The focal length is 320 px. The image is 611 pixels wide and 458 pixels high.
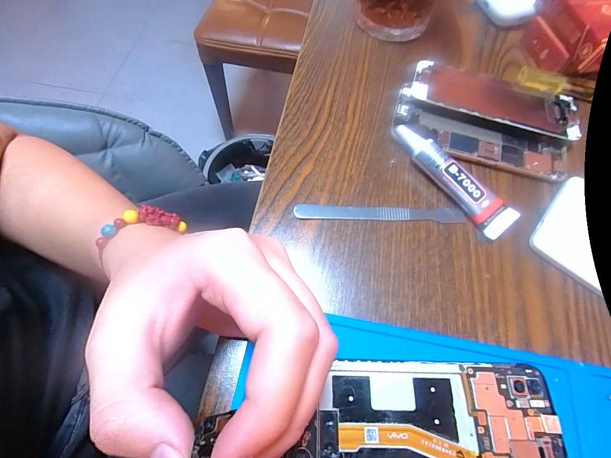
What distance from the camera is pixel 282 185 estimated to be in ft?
0.772

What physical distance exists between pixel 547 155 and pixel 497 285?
0.122 m

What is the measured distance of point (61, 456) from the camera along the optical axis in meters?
0.269

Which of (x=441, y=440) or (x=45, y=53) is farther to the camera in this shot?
(x=45, y=53)

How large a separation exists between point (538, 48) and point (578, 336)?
0.850 feet

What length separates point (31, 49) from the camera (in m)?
1.420

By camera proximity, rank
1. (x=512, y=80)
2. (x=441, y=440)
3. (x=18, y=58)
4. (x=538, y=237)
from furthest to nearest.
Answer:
(x=18, y=58) > (x=512, y=80) > (x=538, y=237) > (x=441, y=440)

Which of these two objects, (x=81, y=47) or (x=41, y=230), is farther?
(x=81, y=47)

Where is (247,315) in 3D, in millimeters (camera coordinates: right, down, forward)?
(-19, 28, 104)

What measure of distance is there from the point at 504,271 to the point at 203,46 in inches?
32.54

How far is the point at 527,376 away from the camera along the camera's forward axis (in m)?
0.181

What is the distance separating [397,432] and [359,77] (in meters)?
0.270

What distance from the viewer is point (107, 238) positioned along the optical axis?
0.611 ft

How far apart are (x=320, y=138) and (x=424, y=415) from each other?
7.78 inches

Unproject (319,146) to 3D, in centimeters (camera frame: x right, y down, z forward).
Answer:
(1.1, -6.5, 25.2)

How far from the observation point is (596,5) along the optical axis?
0.877 feet

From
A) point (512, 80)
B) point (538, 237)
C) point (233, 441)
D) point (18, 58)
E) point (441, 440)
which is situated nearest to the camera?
point (233, 441)

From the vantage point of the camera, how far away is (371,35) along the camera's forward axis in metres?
0.312

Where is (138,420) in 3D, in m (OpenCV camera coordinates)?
(-0.052, 0.059, 0.100)

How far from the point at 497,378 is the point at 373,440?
3.09 inches

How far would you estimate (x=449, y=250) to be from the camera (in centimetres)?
22.0

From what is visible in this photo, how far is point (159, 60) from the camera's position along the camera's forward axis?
145.1cm

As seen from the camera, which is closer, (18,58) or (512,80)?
(512,80)
